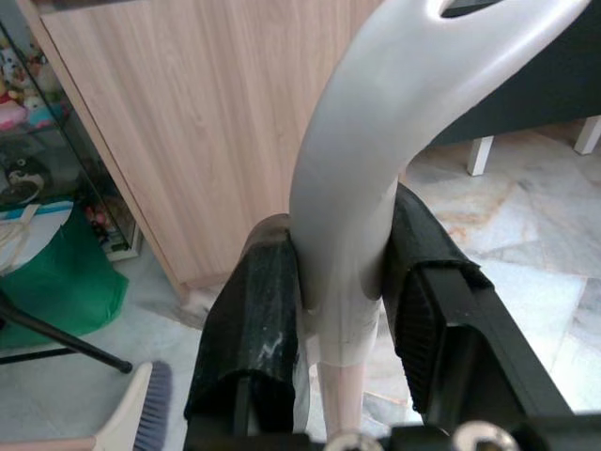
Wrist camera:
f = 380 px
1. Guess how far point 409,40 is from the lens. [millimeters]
It's 67mm away.
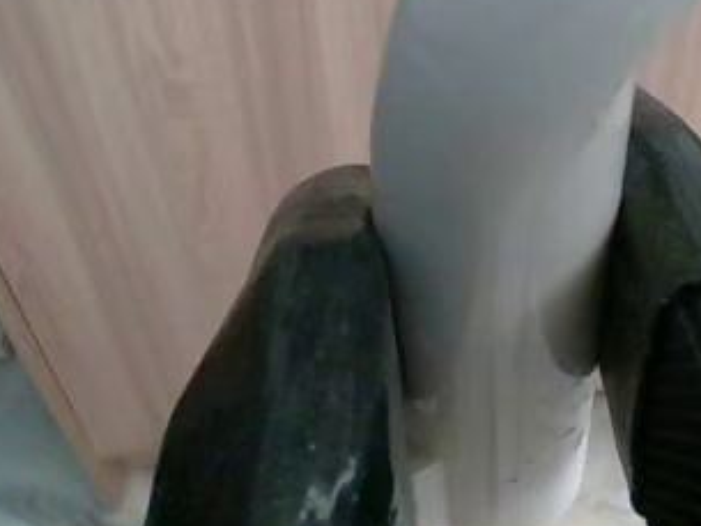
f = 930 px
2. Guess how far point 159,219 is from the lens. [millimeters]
It's 662mm away.
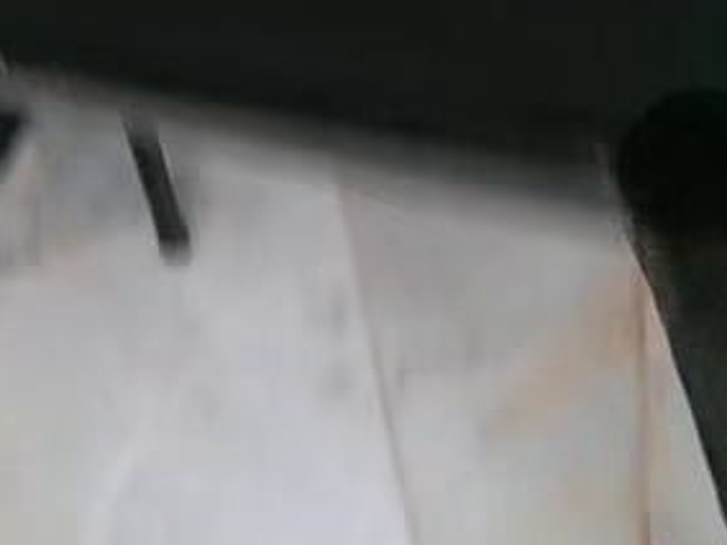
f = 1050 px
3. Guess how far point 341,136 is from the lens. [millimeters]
It's 298mm away.
